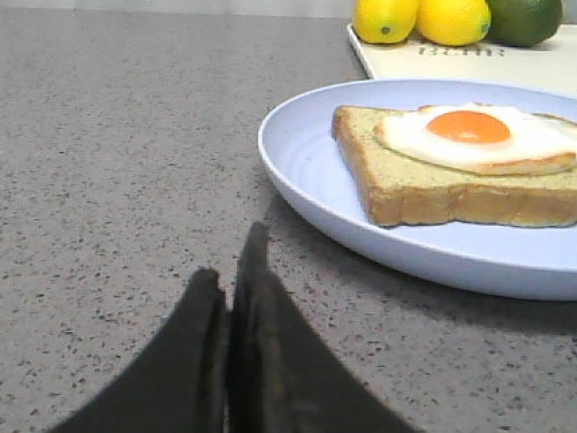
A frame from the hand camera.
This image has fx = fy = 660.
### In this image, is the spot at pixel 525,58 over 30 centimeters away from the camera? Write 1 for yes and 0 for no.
1

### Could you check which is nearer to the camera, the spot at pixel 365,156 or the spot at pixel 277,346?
the spot at pixel 277,346

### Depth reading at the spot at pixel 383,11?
60.1 centimeters

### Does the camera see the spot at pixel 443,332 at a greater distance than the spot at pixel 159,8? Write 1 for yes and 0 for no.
0

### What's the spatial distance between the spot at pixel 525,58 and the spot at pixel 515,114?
27.6 centimeters

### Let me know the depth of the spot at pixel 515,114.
36.8 centimeters

